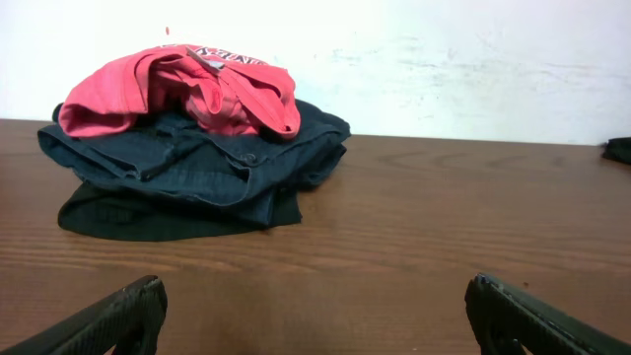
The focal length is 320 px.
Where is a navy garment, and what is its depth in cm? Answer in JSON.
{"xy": [165, 159], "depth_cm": 29.6}
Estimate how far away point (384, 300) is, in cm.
29.9
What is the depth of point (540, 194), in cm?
48.7
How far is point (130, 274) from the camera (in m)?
0.30
